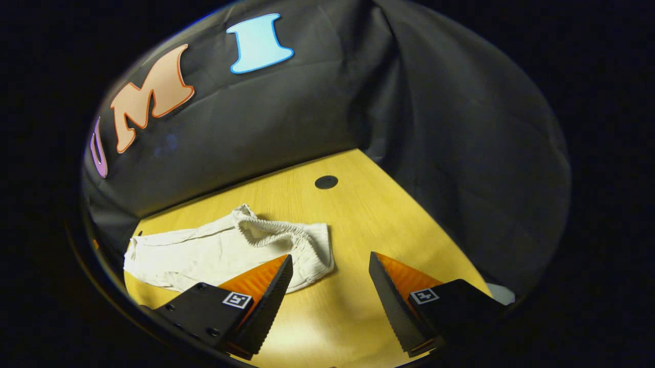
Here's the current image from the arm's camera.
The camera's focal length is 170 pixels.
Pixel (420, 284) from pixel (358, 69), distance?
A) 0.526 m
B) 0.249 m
A)
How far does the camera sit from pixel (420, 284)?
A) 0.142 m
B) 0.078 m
B)
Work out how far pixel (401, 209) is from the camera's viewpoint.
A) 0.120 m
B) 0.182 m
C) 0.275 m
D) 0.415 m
C)
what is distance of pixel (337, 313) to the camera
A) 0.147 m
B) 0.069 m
A)
